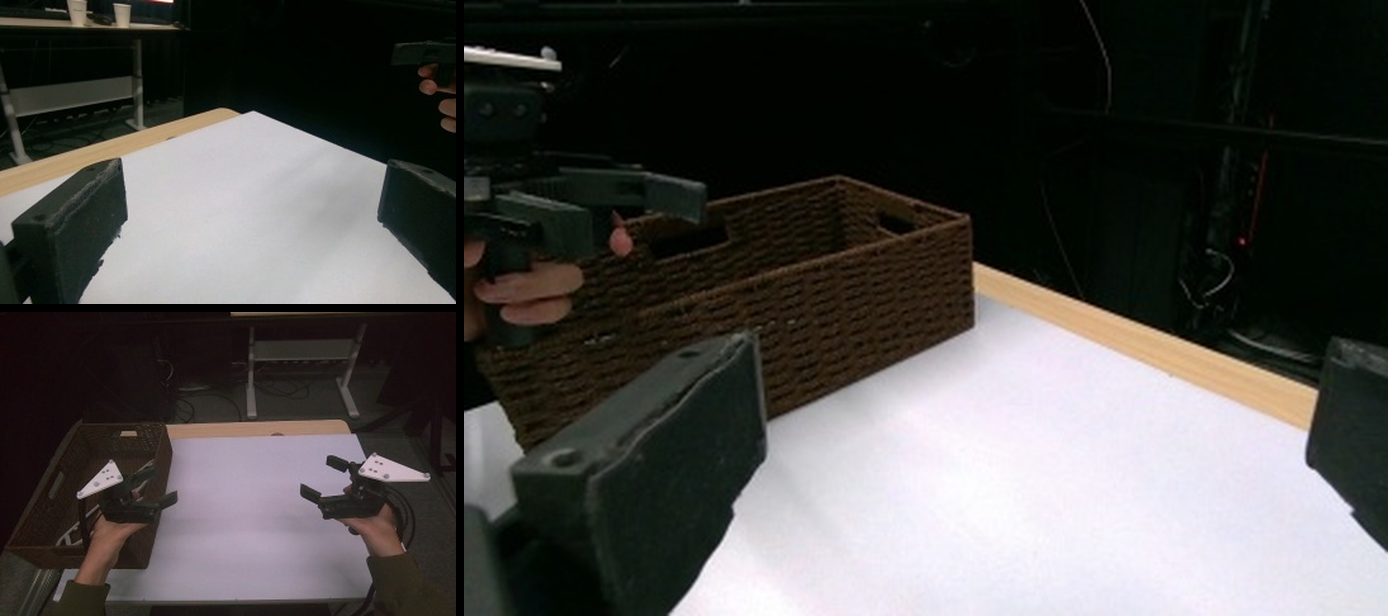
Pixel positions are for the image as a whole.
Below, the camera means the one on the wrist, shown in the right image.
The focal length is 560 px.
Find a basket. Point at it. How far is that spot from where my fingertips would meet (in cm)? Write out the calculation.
Where the fingertips would meet: pixel (1023, 340), depth ≈ 11.2 cm
Basket: pixel (822, 281), depth ≈ 45.2 cm
Ahead = object depth - fingertip depth = 45.2 - 11.2 = 34.0 cm
Right of the fingertips ≈ -13.6 cm
Down from the fingertips ≈ -2.8 cm
Straight-line distance = √(ahead² + right² + down²) = √(34.0² + (-13.6)² + (-2.8)²) = 36.7 cm
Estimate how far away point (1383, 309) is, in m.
1.31
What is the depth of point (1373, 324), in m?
1.34
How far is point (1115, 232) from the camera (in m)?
1.58
